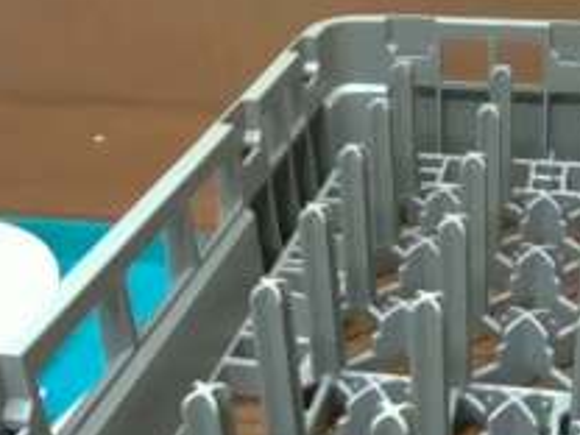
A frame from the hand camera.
Query: Which one is more in the foreground, the spot at (154,416) or the spot at (506,322)?
Result: It looks like the spot at (154,416) is nearer.
Query: Please identify which of the spot at (305,330) and the spot at (182,104) is nearest the camera.
Result: The spot at (305,330) is nearer.
Query: Which one's further back, the spot at (238,71) or the spot at (15,274)?
Result: Looks like the spot at (238,71).
